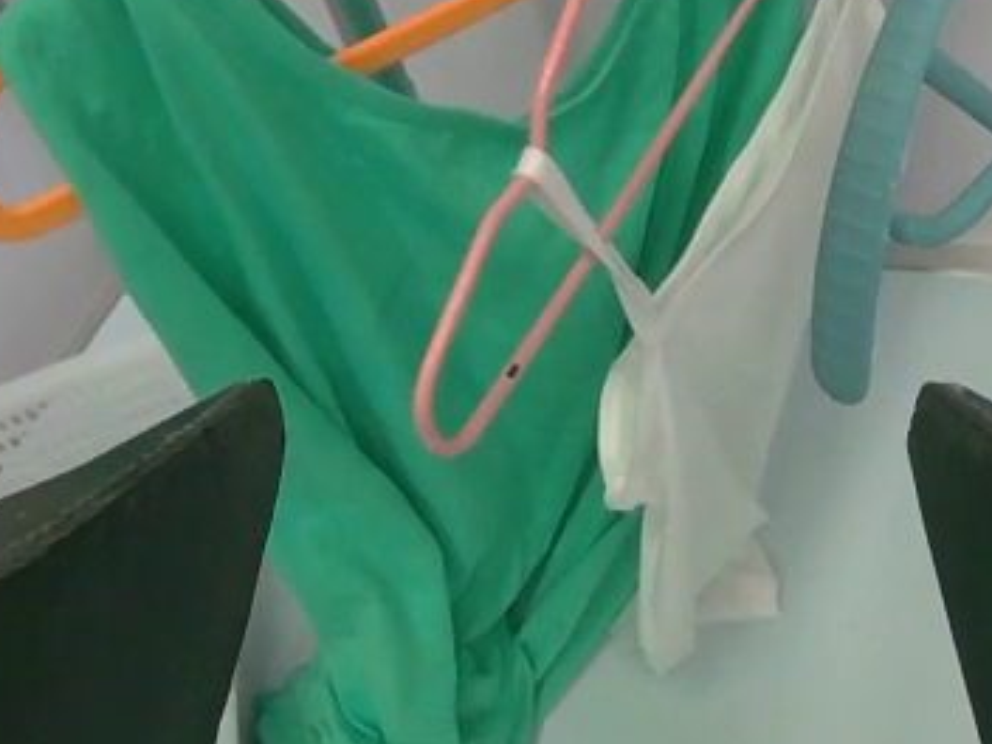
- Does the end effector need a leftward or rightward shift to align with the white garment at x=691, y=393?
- Right
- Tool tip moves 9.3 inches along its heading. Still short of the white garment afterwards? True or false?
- False
